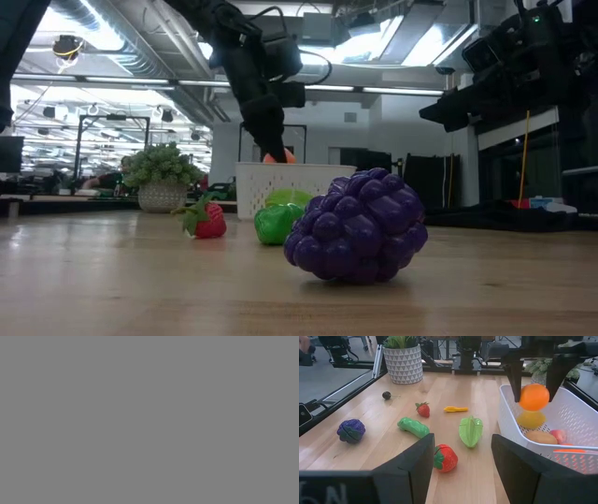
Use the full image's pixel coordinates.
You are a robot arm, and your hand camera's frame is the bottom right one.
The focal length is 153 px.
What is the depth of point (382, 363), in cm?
64.5
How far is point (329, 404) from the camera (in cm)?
44.1
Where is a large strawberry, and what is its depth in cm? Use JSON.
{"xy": [445, 458], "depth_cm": 24.5}
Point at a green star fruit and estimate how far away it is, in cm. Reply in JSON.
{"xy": [471, 431], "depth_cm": 30.4}
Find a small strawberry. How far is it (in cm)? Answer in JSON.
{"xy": [422, 409], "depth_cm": 38.7}
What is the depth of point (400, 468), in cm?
6.0
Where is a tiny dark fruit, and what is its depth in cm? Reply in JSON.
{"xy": [386, 395], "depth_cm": 46.5}
